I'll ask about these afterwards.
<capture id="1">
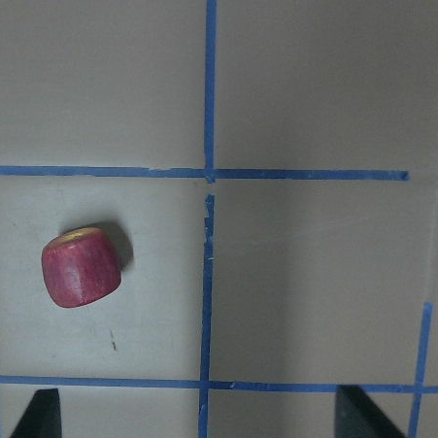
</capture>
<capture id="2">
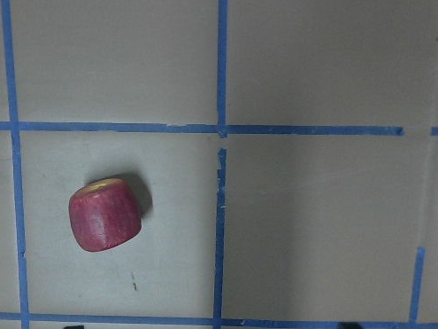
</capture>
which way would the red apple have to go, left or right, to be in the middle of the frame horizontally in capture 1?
right
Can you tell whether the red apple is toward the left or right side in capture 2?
left
